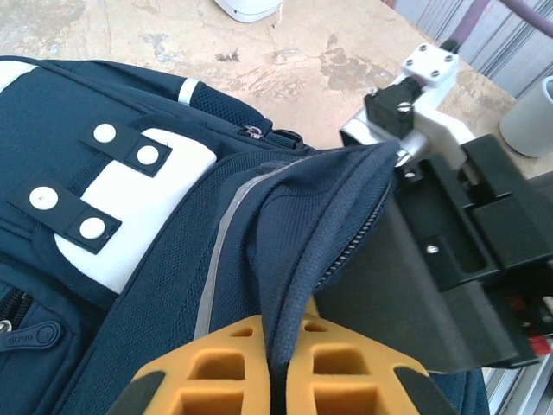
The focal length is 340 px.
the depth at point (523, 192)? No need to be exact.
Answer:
4in.
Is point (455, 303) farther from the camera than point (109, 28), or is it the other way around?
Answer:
Point (109, 28).
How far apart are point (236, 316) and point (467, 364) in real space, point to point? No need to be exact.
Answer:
3in.
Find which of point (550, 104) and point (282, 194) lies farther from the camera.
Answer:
Point (550, 104).
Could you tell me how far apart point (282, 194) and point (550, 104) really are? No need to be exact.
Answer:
18in.
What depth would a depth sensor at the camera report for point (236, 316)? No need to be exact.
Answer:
4in.
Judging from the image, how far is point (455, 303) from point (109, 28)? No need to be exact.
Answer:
19in.
